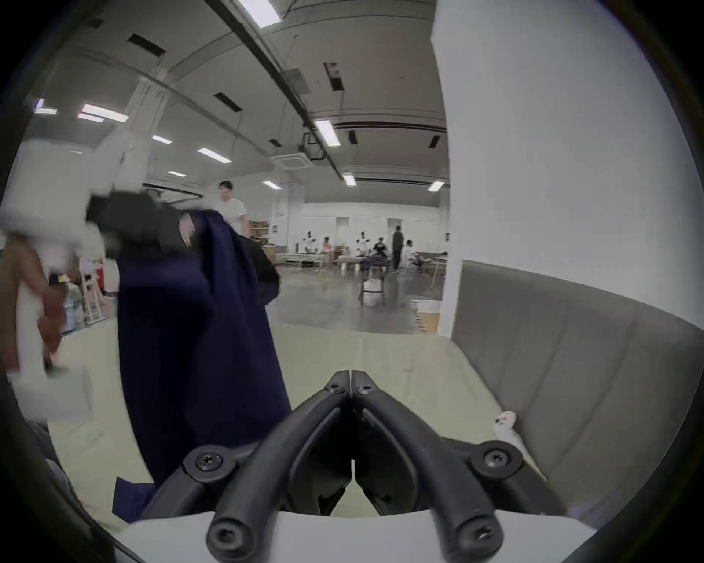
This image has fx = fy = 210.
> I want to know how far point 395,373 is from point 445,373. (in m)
0.180 m
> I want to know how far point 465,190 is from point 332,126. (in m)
3.927 m
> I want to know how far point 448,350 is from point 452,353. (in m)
0.027 m
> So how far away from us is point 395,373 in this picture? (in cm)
64.9 cm
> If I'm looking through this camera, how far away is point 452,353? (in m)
0.783 m
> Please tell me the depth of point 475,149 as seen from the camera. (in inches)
31.8 in
